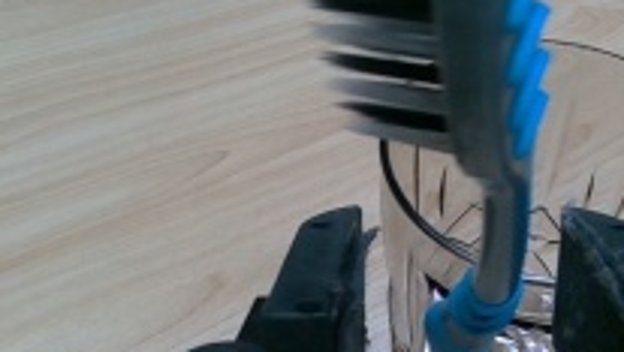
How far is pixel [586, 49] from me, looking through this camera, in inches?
approximately 6.4 inches
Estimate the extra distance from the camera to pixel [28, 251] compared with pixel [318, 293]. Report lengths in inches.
approximately 7.1 inches
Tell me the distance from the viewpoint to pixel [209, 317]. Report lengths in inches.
approximately 9.2 inches
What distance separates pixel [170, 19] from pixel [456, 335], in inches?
approximately 12.5 inches
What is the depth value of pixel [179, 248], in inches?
approximately 10.1 inches
